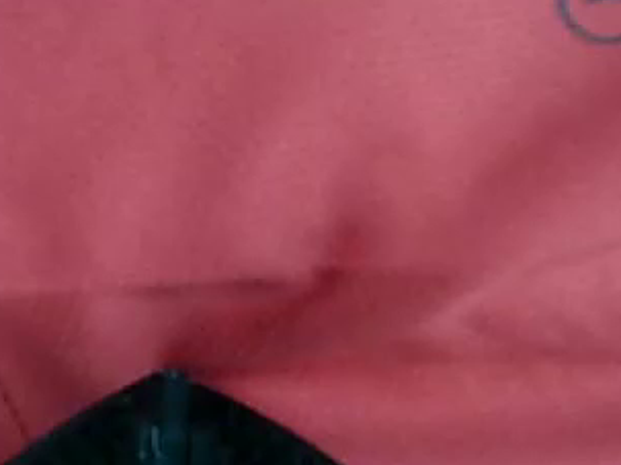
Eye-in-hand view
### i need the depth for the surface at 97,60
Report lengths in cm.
11.8 cm.

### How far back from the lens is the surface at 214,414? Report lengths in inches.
4.7 in.

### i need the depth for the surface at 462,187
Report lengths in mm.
123 mm.

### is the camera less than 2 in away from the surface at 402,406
No.

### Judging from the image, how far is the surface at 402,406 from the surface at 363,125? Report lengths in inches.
1.5 in.

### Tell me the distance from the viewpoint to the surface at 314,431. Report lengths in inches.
4.9 in.

